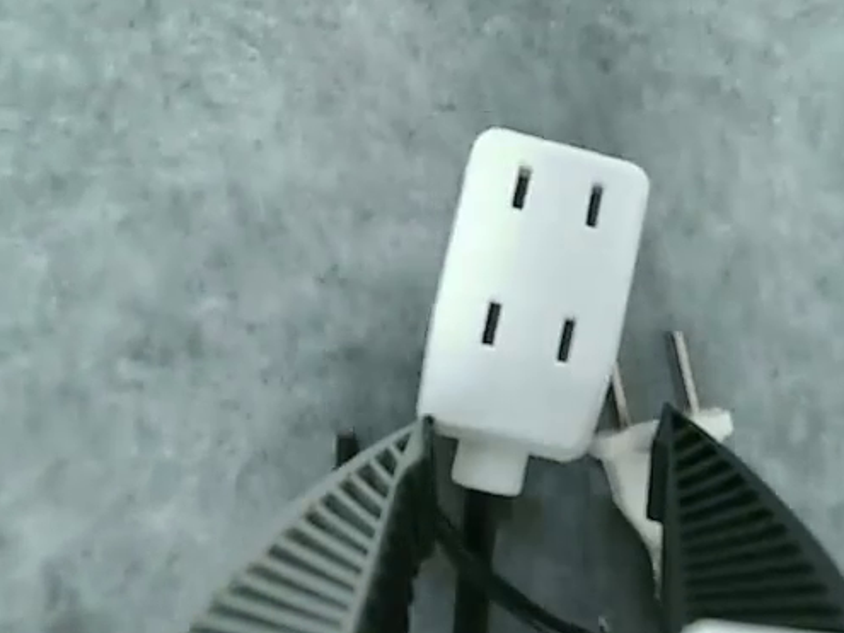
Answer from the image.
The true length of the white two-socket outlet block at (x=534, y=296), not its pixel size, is 2 inches.
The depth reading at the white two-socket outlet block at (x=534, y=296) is 5 inches.
